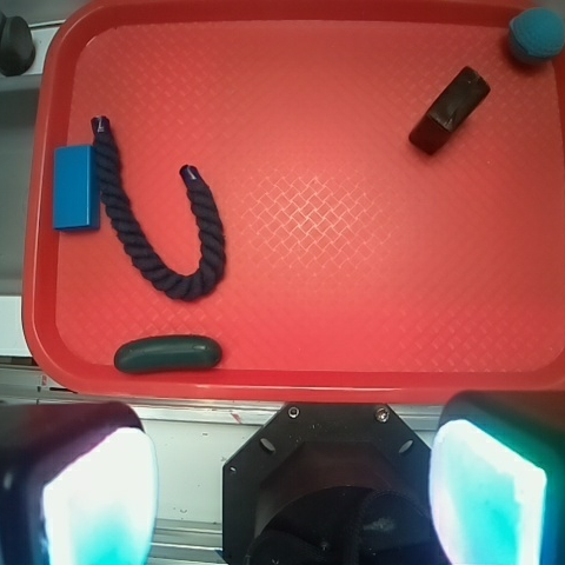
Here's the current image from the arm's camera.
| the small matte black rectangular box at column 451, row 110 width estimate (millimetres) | 22 |
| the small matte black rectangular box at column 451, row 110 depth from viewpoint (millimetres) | 244 |
